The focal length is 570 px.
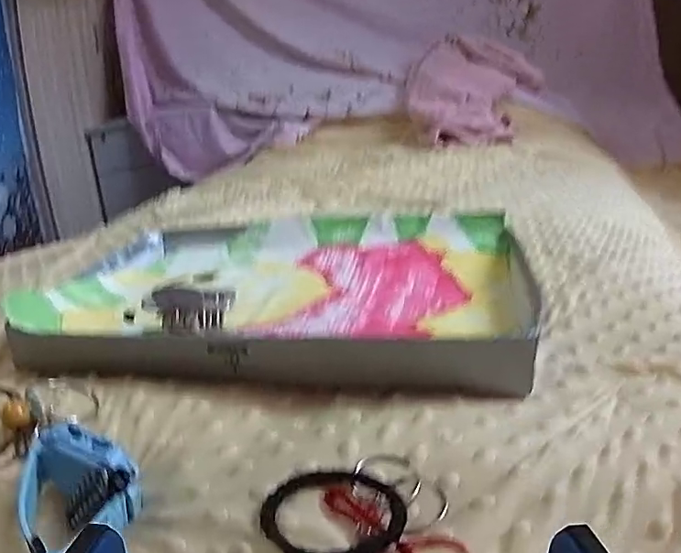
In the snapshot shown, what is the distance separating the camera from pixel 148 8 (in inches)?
60.93

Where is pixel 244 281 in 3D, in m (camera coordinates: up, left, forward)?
(-0.003, 0.082, 0.478)

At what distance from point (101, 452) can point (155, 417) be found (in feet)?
0.19

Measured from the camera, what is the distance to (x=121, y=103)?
162.1cm

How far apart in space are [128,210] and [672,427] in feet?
5.26

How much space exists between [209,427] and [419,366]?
110 millimetres

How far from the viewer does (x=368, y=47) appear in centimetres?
154.4

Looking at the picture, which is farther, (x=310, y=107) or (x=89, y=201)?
(x=89, y=201)

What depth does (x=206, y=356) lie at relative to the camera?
0.30 m

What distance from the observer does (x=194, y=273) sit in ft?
1.67

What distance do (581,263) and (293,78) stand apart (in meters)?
1.22

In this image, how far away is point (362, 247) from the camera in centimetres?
50.7

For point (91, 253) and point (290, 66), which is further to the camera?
point (290, 66)

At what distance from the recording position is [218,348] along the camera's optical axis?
29.8 centimetres

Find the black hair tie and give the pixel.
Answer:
(333, 520)

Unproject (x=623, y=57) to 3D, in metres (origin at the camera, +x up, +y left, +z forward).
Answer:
(0.708, -0.852, 1.483)

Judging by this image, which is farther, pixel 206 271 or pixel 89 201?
pixel 89 201

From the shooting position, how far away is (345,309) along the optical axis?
1.328ft
